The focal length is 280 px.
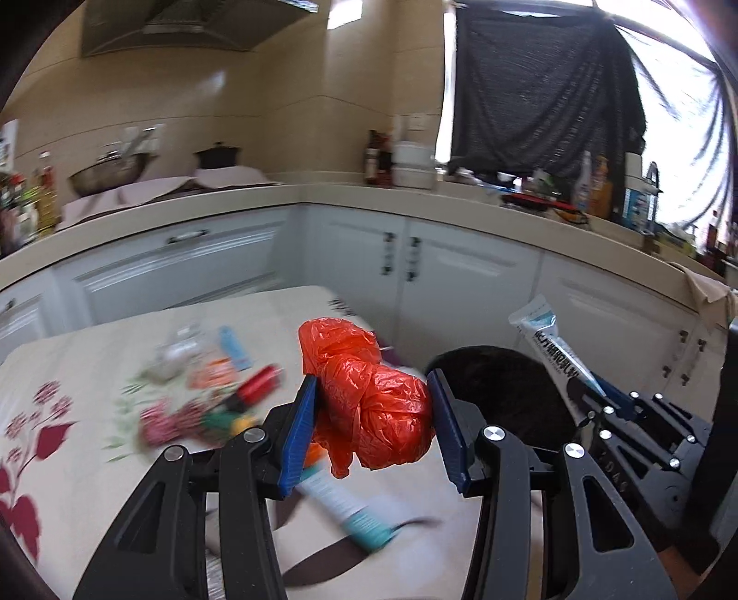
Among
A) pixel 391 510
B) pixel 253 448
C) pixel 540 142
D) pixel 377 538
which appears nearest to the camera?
pixel 253 448

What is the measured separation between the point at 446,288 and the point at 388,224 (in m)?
0.227

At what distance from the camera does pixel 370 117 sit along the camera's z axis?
1048mm

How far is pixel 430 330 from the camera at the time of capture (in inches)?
29.96

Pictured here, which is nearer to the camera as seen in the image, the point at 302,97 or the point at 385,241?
the point at 385,241

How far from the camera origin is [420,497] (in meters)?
0.179

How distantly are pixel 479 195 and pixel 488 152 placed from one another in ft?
0.714

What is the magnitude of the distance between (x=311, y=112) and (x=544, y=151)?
94.7 cm

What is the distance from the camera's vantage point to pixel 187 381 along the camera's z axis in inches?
10.46

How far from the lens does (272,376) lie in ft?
0.880

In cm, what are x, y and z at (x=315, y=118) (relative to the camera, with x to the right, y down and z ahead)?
(-21.7, -72.2, 87.5)

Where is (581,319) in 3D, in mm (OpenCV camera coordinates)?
(457, 20, 498)

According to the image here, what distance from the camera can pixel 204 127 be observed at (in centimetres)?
90.2

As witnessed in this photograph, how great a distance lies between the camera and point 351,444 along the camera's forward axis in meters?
0.101

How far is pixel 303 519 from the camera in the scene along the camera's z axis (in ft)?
0.513

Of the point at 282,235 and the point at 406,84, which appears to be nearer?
the point at 282,235

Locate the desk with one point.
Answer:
[92,369]

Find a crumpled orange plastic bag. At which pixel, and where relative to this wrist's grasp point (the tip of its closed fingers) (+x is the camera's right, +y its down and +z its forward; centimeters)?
[365,397], offset (-0.3, -0.2, -2.9)

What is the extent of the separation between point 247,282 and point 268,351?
0.572 meters
